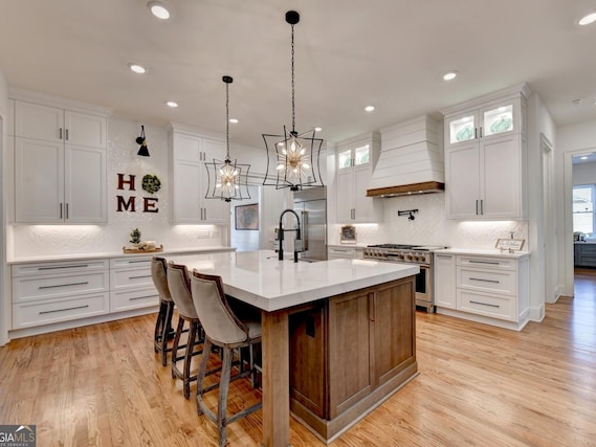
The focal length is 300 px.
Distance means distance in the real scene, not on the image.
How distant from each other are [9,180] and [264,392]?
3.94 metres

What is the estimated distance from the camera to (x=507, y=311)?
135 inches

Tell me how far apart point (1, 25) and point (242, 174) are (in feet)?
12.2

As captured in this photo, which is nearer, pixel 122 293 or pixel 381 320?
pixel 381 320

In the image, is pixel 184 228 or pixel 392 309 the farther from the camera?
pixel 184 228

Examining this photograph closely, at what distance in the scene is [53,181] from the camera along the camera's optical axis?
3.82 meters

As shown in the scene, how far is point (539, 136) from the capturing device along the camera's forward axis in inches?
146

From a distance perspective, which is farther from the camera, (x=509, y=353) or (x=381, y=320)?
(x=509, y=353)

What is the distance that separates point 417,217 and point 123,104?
4.65 metres

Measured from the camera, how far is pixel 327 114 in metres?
4.37

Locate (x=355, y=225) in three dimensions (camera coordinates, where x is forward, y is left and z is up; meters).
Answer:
(5.84, -1.15, -0.04)

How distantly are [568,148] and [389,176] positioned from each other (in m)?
3.07

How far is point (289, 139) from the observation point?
2.63 m

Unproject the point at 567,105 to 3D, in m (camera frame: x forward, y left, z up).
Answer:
(4.03, -3.75, 1.65)

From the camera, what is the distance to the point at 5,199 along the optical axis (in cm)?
333

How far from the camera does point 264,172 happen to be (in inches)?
249

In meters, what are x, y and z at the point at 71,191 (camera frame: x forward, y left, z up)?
(3.94, 2.94, 0.42)

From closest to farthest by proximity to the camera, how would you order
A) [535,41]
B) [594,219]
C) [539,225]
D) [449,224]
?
[535,41]
[539,225]
[449,224]
[594,219]

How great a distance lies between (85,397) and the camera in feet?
7.43

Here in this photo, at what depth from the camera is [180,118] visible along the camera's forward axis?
14.8 feet

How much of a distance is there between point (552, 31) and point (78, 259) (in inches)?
216

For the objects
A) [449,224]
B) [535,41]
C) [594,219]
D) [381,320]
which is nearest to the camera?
[381,320]

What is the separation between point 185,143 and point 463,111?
4.16m
